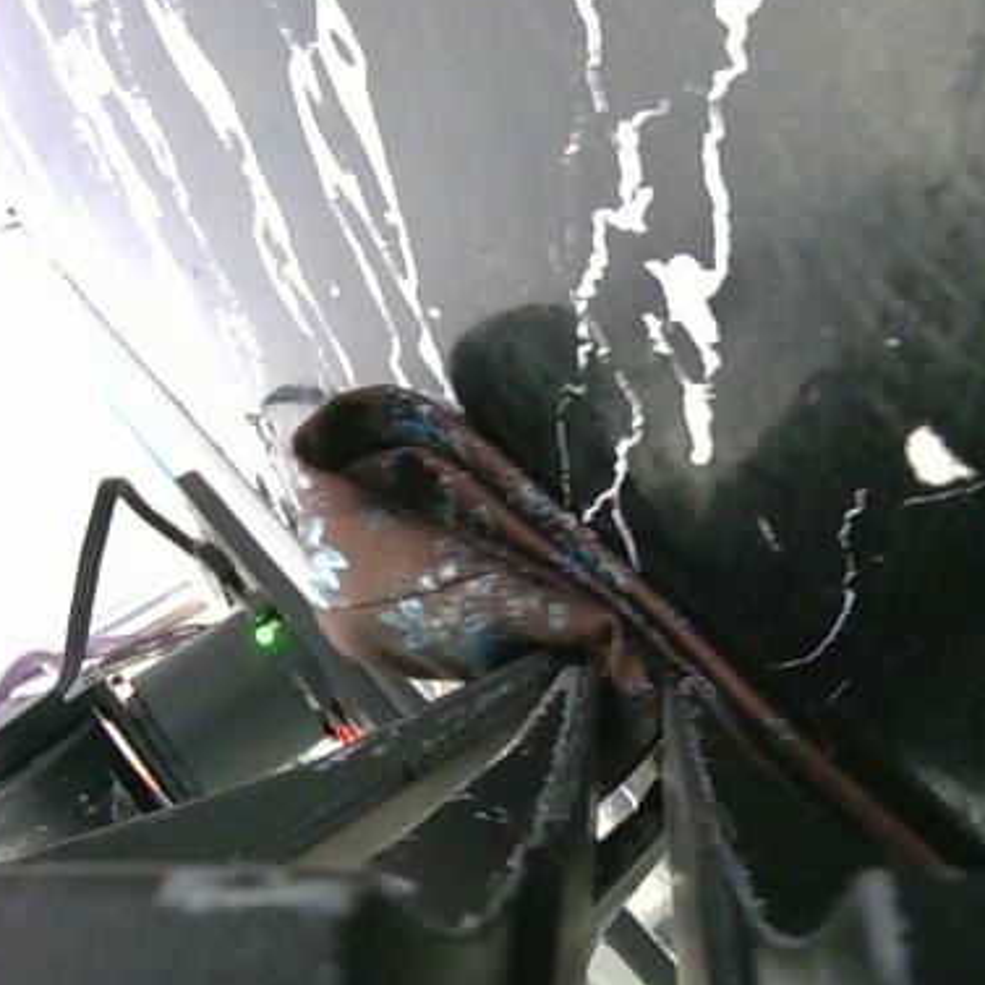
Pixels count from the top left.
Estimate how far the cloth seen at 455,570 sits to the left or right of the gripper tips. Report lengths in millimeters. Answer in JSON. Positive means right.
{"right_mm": -26}
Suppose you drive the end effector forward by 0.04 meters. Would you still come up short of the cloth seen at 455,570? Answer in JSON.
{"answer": false}
